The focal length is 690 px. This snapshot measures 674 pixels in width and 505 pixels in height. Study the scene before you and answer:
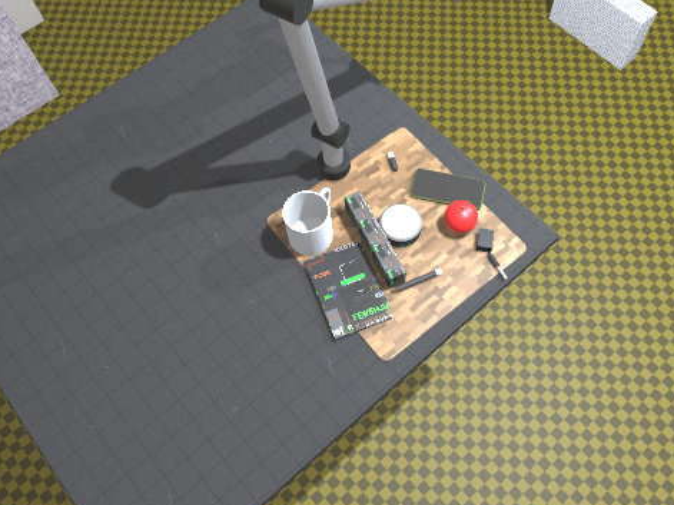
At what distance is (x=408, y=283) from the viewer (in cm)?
133.0

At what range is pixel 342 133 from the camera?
4.364ft

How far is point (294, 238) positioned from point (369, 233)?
147mm

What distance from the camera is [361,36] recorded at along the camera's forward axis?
111.20 inches

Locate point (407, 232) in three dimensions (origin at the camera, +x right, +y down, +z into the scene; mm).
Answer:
(138, -39, 1353)

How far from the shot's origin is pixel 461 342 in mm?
2240

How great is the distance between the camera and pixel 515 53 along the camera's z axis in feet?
9.008

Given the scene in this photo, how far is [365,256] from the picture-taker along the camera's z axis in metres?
1.364

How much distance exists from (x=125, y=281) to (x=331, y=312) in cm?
41.6

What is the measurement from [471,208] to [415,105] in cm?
140.4

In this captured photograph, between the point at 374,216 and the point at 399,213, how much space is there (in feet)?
0.181

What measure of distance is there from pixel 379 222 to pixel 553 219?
1.248 meters

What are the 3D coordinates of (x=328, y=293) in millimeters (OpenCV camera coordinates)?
(-16, 80, 1334)

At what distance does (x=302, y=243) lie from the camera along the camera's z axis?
4.383ft

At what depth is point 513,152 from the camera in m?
2.544

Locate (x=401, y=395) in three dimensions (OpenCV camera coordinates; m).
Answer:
(0.203, 0.449, 2.178)

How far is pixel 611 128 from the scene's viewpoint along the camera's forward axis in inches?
101.10
